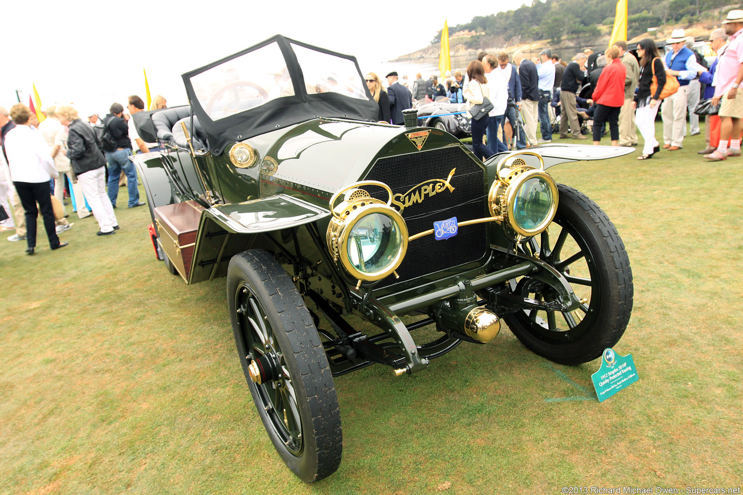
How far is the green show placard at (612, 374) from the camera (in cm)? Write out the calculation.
Endpoints: (605, 349), (619, 390)
Real span ≈ 22.2 cm
Apparent span = √((619 - 605)² + (390 - 349)²) = 43 px
Focal length ≈ 440 px
Distance = focal length · real span / apparent span = 440 · 22.2 / 43 = 227.2 cm
